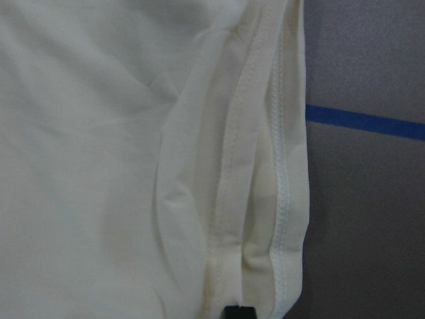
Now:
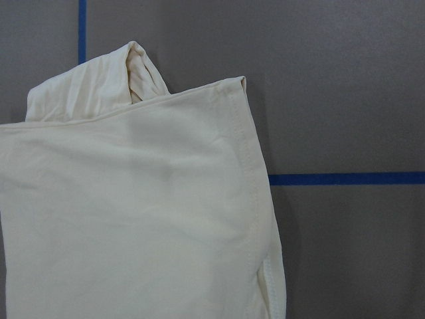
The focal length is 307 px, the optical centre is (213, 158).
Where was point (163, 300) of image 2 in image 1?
[108, 262]
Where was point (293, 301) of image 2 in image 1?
[309, 297]
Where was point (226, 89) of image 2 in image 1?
out of view
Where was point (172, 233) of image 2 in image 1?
[147, 162]
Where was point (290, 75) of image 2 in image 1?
out of view
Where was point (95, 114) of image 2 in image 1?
out of view
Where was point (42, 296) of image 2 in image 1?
out of view
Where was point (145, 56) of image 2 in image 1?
out of view
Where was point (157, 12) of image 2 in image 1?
out of view
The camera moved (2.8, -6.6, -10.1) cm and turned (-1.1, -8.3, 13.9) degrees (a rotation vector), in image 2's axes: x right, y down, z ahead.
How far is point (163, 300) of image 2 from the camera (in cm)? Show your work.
In image 1: (108, 262)
Lens distortion: small
With the camera's turn undone = (108, 262) rotated by (1.1, 8.3, -13.9) degrees = (182, 268)
Parallax in y = 268 - 300 = -32 px
Pixels from centre = 268 - 158 = 110 px
Depth = (focal length × move down - pixels from centre × move ahead) / parallax = (307 × (-6.6) - 110 × (-10.1)) / (-32) = (-2026.2 - (-1111)) / (-32) = -915.2 / (-32) = 28.6 cm
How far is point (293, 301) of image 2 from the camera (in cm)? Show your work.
In image 1: (309, 297)
Lens distortion: small
With the camera's turn undone = (309, 297) rotated by (1.1, 8.3, -13.9) degrees = (392, 265)
Parallax in x = 392 - 293 = 99 px
Pixels from centre = 392 - 213 = 179 px
Depth = (focal length × move right - pixels from centre × move ahead) / parallax = (307 × 2.8 - 179 × (-10.1)) / 99 = (859.6 - (-1807.9)) / 99 = 2667.5 / 99 = 26.9 cm
